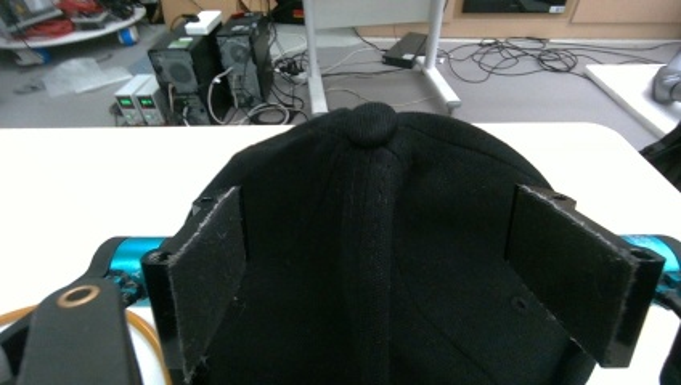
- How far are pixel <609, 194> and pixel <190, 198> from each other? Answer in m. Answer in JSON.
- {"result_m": 0.309}
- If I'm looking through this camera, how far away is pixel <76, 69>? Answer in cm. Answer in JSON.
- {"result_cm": 203.5}
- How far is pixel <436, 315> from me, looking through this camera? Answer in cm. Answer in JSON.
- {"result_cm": 11.0}
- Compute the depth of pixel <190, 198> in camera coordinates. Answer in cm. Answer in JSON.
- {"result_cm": 24.9}
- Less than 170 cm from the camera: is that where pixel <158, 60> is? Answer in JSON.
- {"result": true}
